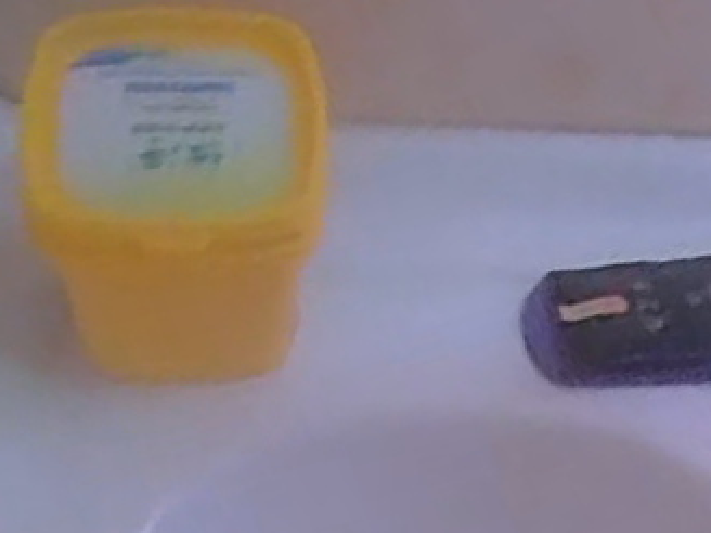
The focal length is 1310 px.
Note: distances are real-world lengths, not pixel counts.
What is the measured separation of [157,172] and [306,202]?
2.28 inches

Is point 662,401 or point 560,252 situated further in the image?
point 560,252

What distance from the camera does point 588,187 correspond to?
0.648 m

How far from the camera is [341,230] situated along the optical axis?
24.51 inches

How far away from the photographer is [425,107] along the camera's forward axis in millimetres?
644

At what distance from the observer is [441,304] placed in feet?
2.027

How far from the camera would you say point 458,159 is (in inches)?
25.52

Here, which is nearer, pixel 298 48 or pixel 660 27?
pixel 298 48

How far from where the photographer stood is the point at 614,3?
2.011 ft

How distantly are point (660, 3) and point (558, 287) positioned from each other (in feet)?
0.465

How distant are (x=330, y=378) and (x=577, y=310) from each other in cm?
11.6

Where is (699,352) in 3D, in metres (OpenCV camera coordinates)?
(0.155, 0.038, 0.582)

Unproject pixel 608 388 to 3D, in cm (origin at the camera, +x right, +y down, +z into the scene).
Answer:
(11.3, 5.5, 58.1)

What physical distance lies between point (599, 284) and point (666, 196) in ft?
0.241

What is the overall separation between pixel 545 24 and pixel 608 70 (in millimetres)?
40

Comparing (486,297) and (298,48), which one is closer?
(298,48)

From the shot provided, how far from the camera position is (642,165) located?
2.133 feet

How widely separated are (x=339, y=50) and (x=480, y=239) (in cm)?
11.2

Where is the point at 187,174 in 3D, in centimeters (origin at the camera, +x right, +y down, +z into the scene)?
(-6.4, -3.5, 50.7)

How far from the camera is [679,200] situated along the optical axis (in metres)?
0.643

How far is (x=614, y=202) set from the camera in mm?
645
